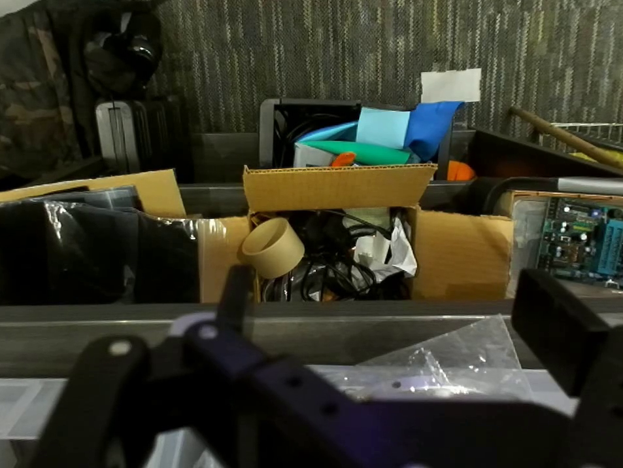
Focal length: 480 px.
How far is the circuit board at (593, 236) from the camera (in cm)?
60.4
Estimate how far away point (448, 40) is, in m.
1.116
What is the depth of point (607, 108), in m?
1.157
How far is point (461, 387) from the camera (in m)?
0.244
